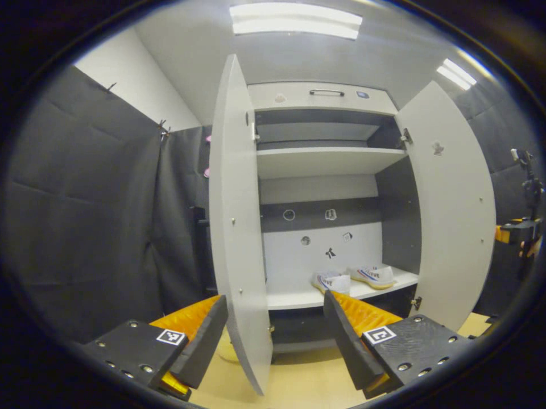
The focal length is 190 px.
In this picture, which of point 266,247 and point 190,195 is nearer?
point 266,247

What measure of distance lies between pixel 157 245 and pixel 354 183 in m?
1.06

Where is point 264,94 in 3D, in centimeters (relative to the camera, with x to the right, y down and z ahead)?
(-3.0, -41.6, 50.2)

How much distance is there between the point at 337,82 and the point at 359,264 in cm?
84.5

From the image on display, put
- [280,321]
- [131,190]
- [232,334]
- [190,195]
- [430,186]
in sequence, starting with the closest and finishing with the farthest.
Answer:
[232,334] → [430,186] → [280,321] → [131,190] → [190,195]

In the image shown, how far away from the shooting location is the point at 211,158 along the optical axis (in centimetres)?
18.5

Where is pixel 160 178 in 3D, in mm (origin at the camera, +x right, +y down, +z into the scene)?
(-702, -189, 966)

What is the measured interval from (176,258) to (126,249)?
0.962ft

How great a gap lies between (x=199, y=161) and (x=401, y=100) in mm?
1133

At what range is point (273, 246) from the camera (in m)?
0.71

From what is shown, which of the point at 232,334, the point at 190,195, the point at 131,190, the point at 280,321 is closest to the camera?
the point at 232,334

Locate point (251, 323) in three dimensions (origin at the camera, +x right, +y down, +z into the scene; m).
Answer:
(-0.033, 0.203, 0.217)

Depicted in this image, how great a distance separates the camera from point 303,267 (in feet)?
2.29

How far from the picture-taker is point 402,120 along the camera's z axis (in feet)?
1.43

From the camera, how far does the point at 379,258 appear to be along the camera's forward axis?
68.7 cm

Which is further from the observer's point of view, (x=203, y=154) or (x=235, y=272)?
(x=203, y=154)

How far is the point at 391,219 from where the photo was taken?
2.023 ft

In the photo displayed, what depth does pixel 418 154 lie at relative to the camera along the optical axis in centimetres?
40.0

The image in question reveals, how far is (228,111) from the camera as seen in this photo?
213 mm

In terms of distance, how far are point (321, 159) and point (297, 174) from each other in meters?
0.17

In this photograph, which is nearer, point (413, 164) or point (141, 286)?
point (413, 164)

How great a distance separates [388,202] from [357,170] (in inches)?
7.83

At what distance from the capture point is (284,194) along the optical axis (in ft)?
2.39
